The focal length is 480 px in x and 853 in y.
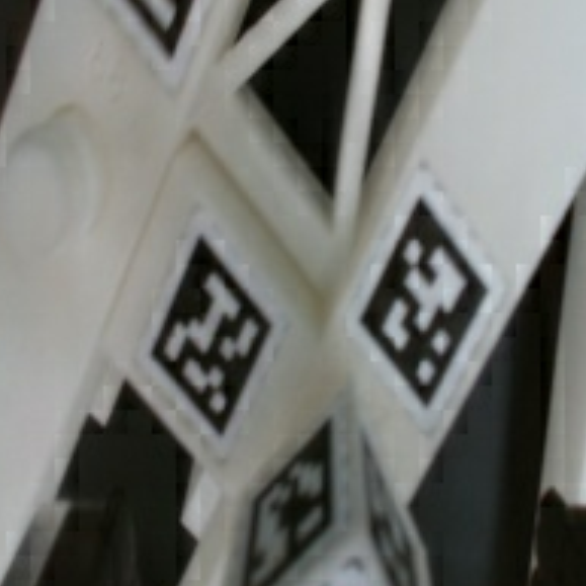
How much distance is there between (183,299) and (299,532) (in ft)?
0.136

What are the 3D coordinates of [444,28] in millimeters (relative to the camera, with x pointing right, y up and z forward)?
(36, 35, 113)

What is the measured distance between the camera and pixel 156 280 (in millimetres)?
109

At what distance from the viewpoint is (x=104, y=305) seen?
0.360 ft

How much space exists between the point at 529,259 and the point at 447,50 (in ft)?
0.102

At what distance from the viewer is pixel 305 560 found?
0.081 meters

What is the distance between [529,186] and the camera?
100 millimetres

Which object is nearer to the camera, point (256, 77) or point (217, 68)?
point (217, 68)

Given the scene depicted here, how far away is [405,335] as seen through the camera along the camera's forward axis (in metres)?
0.108

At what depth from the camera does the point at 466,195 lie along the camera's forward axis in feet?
0.333

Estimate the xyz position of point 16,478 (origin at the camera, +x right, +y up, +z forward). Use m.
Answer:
(-0.067, -0.025, 0.118)

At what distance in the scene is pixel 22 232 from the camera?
0.296 ft

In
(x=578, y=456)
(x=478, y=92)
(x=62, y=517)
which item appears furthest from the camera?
(x=578, y=456)

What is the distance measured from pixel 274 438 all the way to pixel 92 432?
14.0cm

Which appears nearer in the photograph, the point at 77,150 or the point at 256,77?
the point at 77,150

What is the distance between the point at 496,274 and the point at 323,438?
0.141 feet

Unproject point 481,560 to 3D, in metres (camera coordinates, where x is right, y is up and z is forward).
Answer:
(0.089, -0.071, 0.227)

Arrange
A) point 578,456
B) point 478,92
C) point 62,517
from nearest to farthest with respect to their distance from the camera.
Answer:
point 62,517
point 478,92
point 578,456

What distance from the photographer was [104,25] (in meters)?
0.099

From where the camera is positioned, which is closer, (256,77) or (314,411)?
(314,411)

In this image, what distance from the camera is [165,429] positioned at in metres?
0.219

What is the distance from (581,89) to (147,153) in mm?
90

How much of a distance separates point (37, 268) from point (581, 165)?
4.63 inches
